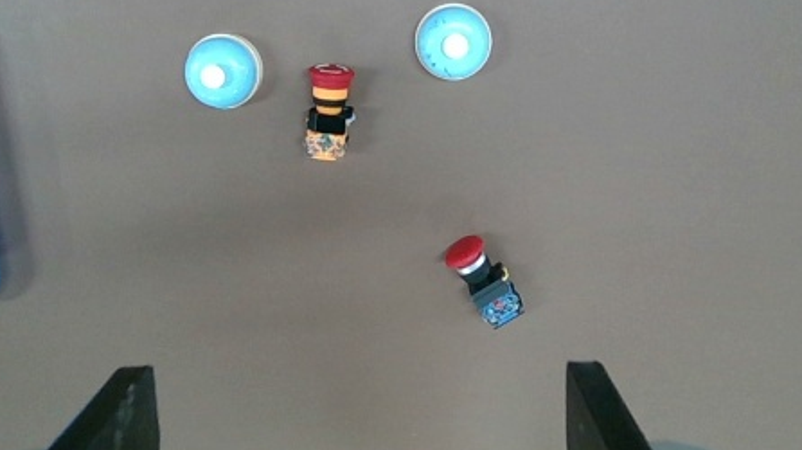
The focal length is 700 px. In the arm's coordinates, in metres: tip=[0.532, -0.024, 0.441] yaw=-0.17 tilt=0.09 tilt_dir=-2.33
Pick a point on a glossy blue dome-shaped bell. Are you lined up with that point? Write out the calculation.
Glossy blue dome-shaped bell: at (225, 65)
Spot straight below the gripper: (415, 94)
Gap right in the image ≈ -0.152 m
Gap up in the image ≈ 0.030 m
Image right, in the arm's axes = (cos(yaw), sin(yaw)) = (cos(-0.17), sin(-0.17)) = (0.986, -0.169)
Image up, in the arm's axes = (-sin(yaw), cos(yaw)) = (0.169, 0.986)
Move = gap right × image right + gap up × image up = -0.152 × (0.986, -0.169) + 0.030 × (0.169, 0.986) = (-0.145, 0.055) m
Target = tip + move = (0.532, -0.024) + (-0.145, 0.055) = (0.387, 0.031) m
Length of the move = √((-0.145)² + 0.055²) = 0.155 m
Lined up (within 0.02 m)? 0.155 ≥ 0.02, so no
